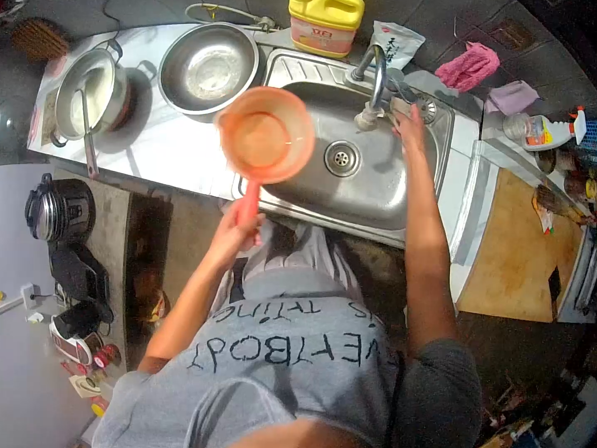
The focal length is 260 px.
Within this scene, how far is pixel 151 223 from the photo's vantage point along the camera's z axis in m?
1.285

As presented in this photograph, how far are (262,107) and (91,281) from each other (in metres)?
1.134

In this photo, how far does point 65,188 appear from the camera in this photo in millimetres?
697

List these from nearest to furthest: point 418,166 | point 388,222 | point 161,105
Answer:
point 418,166, point 161,105, point 388,222

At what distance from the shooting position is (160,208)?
4.299 feet

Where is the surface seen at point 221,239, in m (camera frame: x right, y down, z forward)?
(-0.123, 0.026, 0.395)

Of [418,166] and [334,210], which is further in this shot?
[334,210]

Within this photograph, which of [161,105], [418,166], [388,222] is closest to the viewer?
[418,166]

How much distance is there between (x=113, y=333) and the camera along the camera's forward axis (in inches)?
39.73

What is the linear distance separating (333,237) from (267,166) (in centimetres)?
99.6

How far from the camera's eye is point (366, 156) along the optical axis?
2.456 ft

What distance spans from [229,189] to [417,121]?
46.8cm

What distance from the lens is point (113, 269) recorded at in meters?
0.933

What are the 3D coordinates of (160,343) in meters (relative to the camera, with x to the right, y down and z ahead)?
(-0.217, 0.199, 0.340)

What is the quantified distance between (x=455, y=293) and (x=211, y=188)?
77.2cm

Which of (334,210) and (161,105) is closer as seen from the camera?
(161,105)

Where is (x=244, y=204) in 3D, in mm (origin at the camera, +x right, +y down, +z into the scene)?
(-92, -34, 432)

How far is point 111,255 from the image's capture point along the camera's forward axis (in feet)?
3.055

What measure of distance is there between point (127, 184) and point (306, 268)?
1359mm

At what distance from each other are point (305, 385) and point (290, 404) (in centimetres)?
2.3

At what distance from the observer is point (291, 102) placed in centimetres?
44.2

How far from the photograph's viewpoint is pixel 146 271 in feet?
4.269
